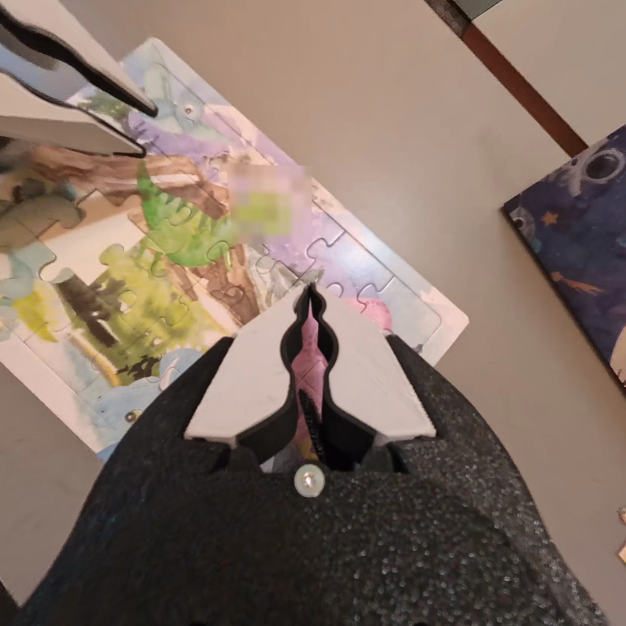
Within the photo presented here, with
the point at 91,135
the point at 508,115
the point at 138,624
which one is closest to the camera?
the point at 138,624

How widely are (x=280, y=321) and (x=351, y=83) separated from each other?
205mm

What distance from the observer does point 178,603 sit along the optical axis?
0.038 meters

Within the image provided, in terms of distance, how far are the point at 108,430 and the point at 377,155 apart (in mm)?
250

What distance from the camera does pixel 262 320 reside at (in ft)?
0.340

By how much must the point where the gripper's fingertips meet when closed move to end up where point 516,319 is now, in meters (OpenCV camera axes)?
(0.143, 0.020, 0.031)

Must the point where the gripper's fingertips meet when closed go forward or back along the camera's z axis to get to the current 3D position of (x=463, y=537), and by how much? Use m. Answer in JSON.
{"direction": "back", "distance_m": 0.108}

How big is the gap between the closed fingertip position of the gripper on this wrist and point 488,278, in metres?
0.130

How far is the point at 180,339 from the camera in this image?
0.533 ft

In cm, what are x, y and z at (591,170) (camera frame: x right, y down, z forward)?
(15.9, -8.1, 15.0)

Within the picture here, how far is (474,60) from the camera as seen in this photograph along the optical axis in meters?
0.211

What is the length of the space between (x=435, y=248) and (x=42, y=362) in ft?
0.847

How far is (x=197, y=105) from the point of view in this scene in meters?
0.185

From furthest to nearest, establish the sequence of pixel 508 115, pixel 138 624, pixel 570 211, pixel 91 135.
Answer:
pixel 508 115, pixel 570 211, pixel 91 135, pixel 138 624

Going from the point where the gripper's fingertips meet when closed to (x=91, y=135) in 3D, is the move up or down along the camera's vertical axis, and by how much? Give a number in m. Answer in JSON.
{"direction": "up", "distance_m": 0.071}

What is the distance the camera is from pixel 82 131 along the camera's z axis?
0.125 metres

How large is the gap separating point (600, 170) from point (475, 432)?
0.183m

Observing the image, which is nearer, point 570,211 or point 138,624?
point 138,624

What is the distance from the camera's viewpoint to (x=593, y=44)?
223 mm

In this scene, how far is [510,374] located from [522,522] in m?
0.160

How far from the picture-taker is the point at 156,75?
0.608 feet

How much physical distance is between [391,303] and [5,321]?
0.236 m

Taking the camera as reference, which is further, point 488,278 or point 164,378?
point 488,278

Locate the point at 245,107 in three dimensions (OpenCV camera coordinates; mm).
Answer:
(-48, -147, 188)

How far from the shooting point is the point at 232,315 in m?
0.167

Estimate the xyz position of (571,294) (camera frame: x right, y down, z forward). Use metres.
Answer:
(0.179, -0.012, 0.181)

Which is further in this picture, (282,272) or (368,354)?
(282,272)
